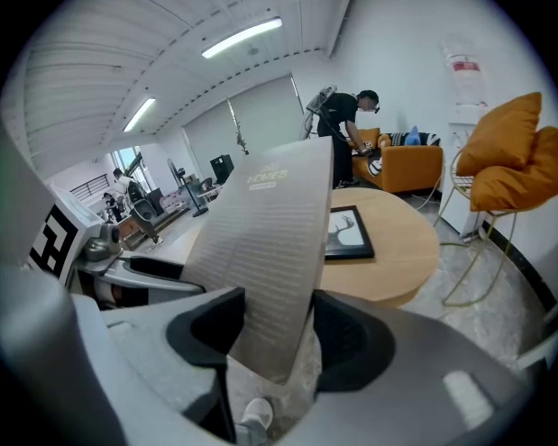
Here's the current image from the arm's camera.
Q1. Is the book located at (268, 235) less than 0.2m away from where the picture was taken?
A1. yes

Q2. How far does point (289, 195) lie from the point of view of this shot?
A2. 0.12m

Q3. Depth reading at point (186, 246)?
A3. 0.57m

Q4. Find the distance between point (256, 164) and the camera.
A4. 0.15m

